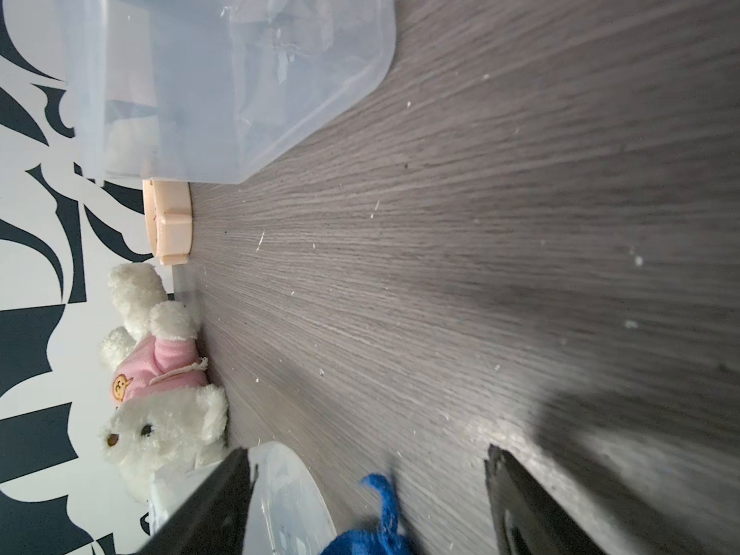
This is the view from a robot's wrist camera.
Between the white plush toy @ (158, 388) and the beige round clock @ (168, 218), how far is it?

19.3 cm

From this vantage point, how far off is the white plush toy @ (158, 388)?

40.0 cm

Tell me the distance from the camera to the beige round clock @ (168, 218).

42.5 cm

